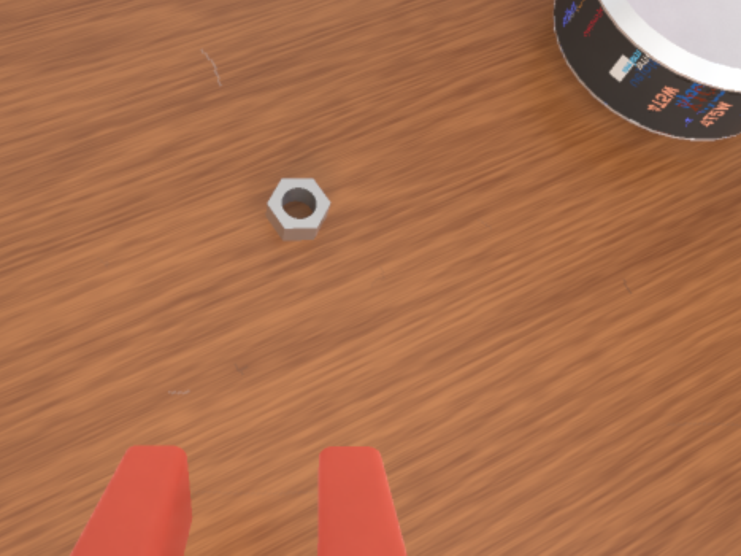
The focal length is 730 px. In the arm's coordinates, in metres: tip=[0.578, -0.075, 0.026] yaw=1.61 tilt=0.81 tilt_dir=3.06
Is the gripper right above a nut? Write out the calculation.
Nut: pixel (297, 194)
Going straight down, the gripper lands at: (241, 523)
Error right in the image ~ 0.013 m
Error up in the image ~ 0.093 m
Image right, in the arm's axes = (cos(yaw), sin(yaw)) = (cos(1.61), sin(1.61)) = (-0.039, 0.999)
Image up, in the arm's axes = (-sin(yaw), cos(yaw)) = (-0.999, -0.039)
Move = error right * image right + error up * image up = 0.013 * (-0.039, 0.999) + 0.093 * (-0.999, -0.039) = (-0.093, 0.009) m
New position = tip + move = (0.578, -0.075) + (-0.093, 0.009) = (0.485, -0.066) m
Distance to move = sqrt((-0.093)**2 + 0.009**2) = 0.093 m
Lined up (within 0.02 m)? 0.093 >= 0.02, so no
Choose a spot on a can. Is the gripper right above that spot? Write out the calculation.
Can: pixel (691, 51)
Going straight down, the gripper lands at: (241, 523)
Error right in the image ~ 0.125 m
Error up in the image ~ 0.131 m
Image right, in the arm's axes = (cos(yaw), sin(yaw)) = (cos(1.61), sin(1.61)) = (-0.039, 0.999)
Image up, in the arm's axes = (-sin(yaw), cos(yaw)) = (-0.999, -0.039)
Move = error right * image right + error up * image up = 0.125 * (-0.039, 0.999) + 0.131 * (-0.999, -0.039) = (-0.136, 0.120) m
New position = tip + move = (0.578, -0.075) + (-0.136, 0.120) = (0.442, 0.045) m
Distance to move = sqrt((-0.136)**2 + 0.120**2) = 0.181 m
Lined up (within 0.02 m)? 0.181 >= 0.02, so no
